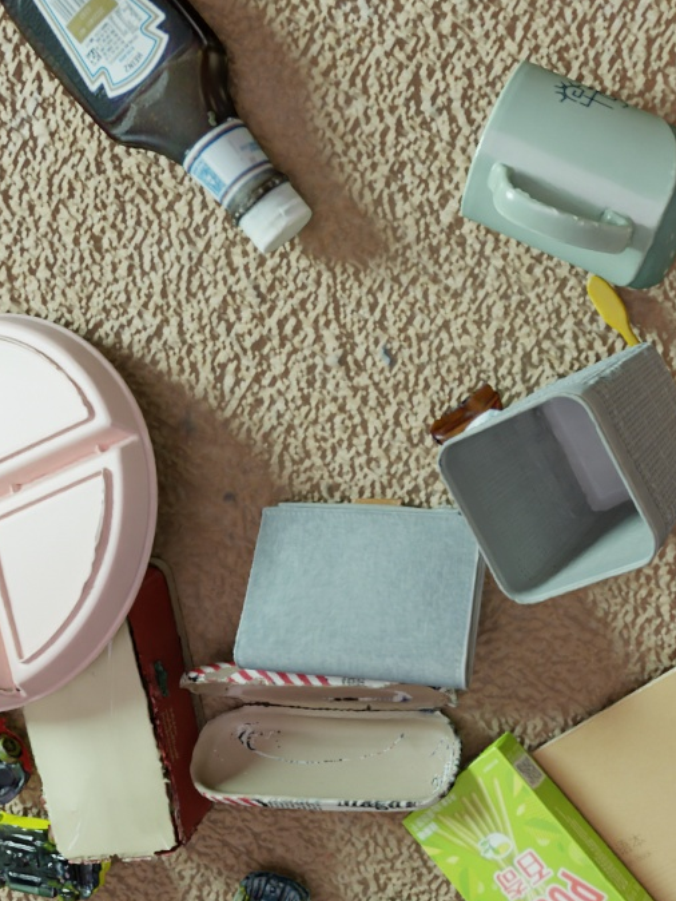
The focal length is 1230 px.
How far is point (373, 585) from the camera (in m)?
0.667
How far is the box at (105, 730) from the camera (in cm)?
72.5
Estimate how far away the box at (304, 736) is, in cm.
70.6
